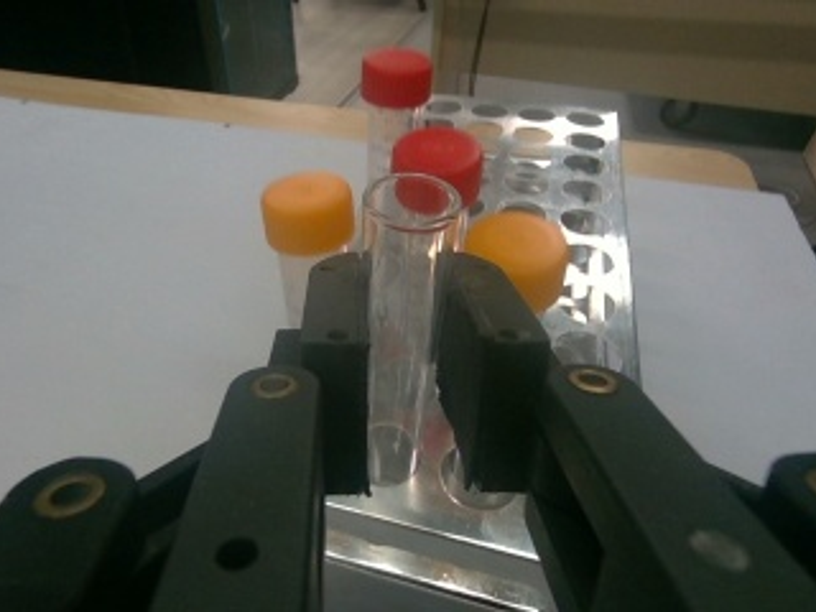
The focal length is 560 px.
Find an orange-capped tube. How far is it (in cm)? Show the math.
Location: (513, 238)
Edges: (486, 217), (562, 281)
Apparent span = √((562 - 486)² + (281 - 217)²) = 99 px
Physical span ≈ 1.9 cm
Depth = focal length × physical span / apparent span = 560 × 1.9 / 99 = 10.7 cm
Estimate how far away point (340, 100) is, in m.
2.14
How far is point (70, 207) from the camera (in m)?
0.36
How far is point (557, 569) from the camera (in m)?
0.07
